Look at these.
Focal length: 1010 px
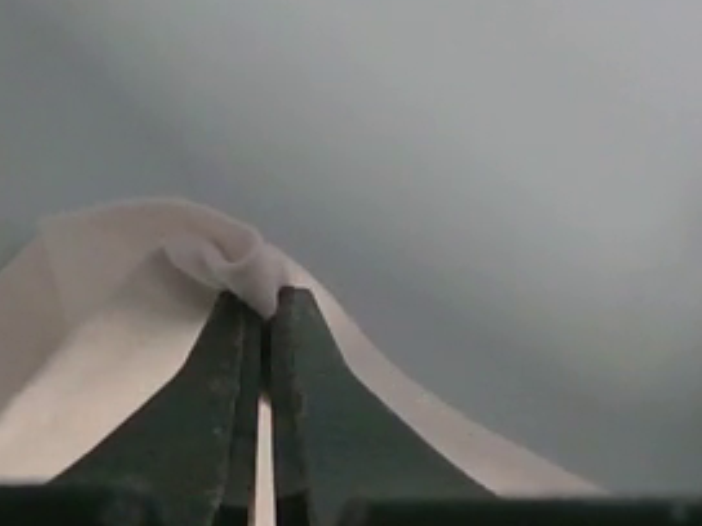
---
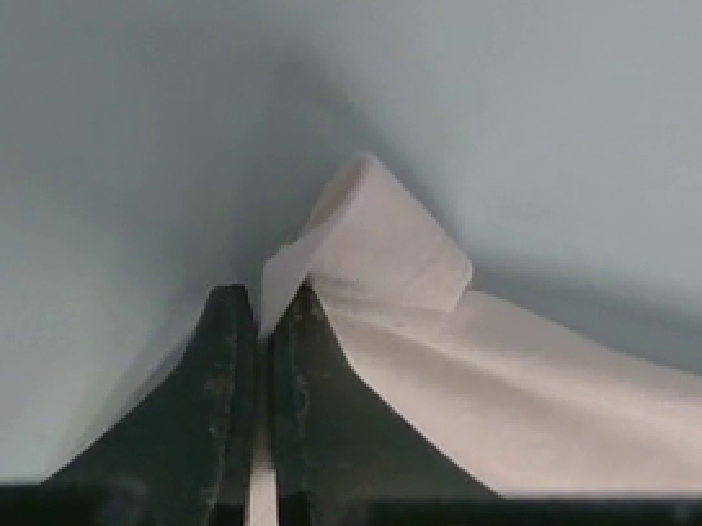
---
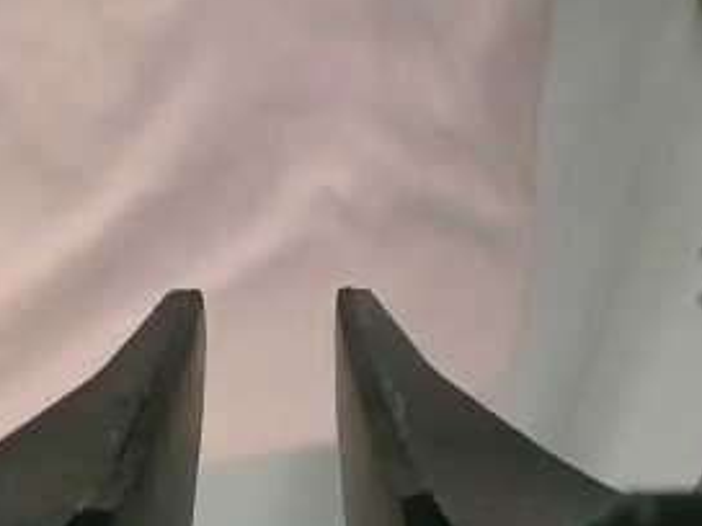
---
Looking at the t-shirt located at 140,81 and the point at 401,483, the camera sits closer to the point at 401,483.
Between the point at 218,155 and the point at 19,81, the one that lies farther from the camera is the point at 218,155.
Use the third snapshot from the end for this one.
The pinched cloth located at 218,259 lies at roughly 140 millimeters from the camera.
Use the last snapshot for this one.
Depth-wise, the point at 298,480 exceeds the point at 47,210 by 152 millimeters.
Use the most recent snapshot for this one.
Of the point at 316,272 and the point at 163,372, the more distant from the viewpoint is the point at 316,272.
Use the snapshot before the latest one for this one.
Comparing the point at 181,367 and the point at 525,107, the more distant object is the point at 525,107.
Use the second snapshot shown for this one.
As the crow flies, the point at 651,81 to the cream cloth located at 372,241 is 48 millimeters.
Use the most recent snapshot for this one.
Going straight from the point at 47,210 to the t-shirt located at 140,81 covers 41 millimeters.
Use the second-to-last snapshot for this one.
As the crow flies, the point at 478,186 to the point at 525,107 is 14 millimeters.
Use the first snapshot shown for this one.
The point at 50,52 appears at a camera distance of 208 millimeters.
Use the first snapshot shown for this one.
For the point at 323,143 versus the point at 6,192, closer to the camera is the point at 6,192.
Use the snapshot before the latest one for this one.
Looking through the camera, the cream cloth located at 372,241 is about 151 millimeters away.
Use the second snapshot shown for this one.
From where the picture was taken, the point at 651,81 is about 152 millimeters away.
